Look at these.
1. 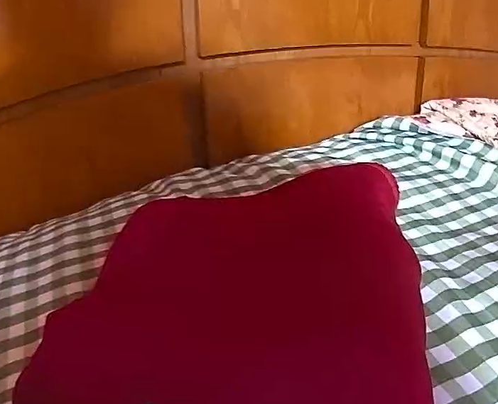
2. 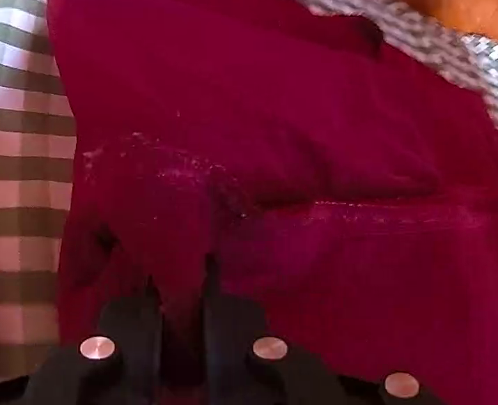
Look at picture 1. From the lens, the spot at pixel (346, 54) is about 64.5 centimetres away.
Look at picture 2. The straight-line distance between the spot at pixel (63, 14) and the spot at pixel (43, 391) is 20.6 centimetres.
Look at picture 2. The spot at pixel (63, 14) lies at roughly 20.3 centimetres from the camera.
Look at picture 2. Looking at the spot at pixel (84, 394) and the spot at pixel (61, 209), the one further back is the spot at pixel (61, 209).
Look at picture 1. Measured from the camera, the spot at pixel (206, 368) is 19.1 centimetres away.
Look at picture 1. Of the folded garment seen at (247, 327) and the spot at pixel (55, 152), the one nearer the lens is the folded garment seen at (247, 327).
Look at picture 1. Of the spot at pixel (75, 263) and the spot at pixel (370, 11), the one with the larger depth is the spot at pixel (370, 11).
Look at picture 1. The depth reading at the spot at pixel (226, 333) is 20.9 centimetres.
